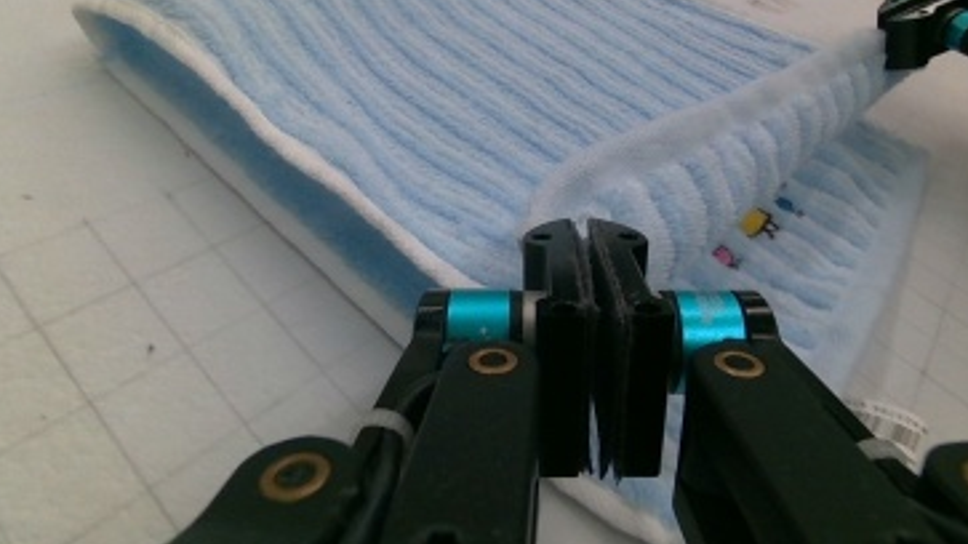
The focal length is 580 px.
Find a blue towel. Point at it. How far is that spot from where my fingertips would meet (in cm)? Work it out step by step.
Where the fingertips would meet: at (572, 281), depth ≈ 11.4 cm
Blue towel: at (441, 89), depth ≈ 21.6 cm
Forward = object depth - fingertip depth = 21.6 - 11.4 = 10.2 cm
Right of the fingertips ≈ -4.0 cm
Down from the fingertips ≈ -6.5 cm
Total distance = √(forward² + right² + down²) = √(10.2² + (-4.0)² + (-6.5)²) = 12.7 cm
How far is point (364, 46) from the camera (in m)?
0.219
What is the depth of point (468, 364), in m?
0.070
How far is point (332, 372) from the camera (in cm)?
13.6
